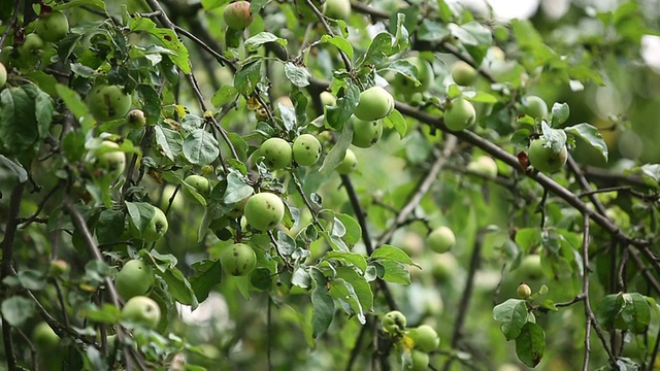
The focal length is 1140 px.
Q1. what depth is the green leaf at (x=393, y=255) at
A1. The depth is 130.7 cm.

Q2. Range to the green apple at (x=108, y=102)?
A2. The green apple at (x=108, y=102) sits about 118.1 cm away.

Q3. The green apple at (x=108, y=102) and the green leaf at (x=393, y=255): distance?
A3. The distance is about 36.6 cm.

